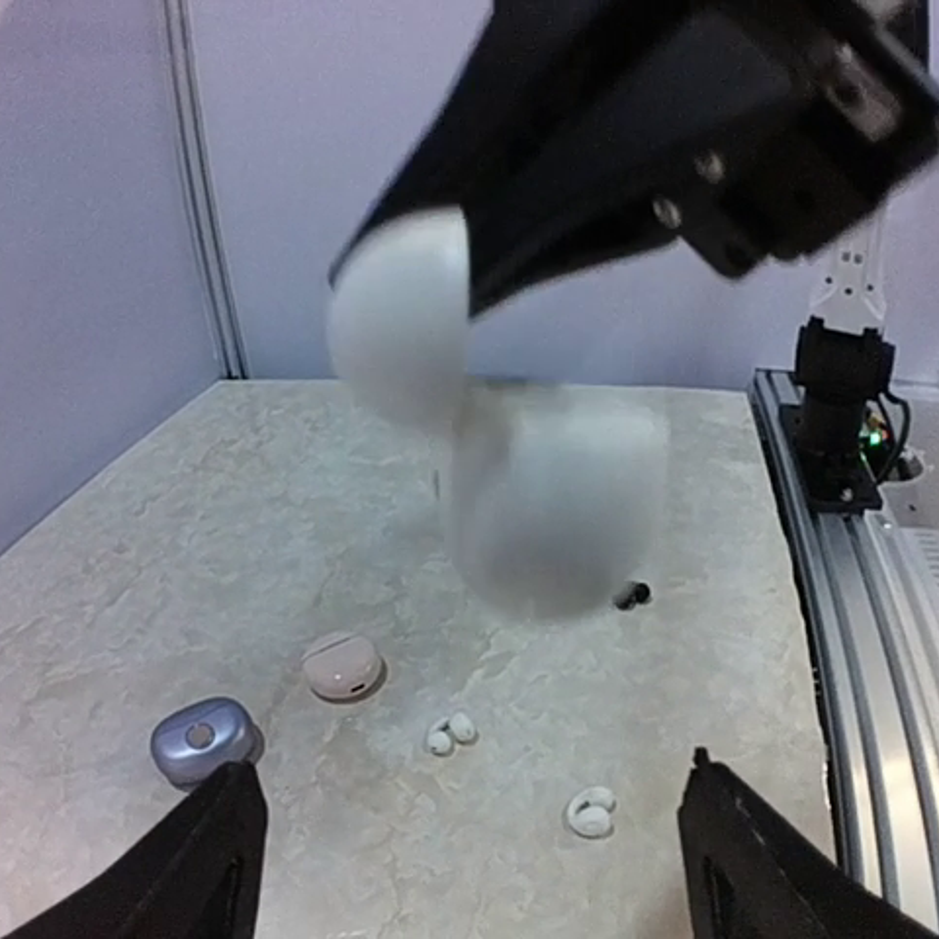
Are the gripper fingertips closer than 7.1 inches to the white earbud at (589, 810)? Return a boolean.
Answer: false
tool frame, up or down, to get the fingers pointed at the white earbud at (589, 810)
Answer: down
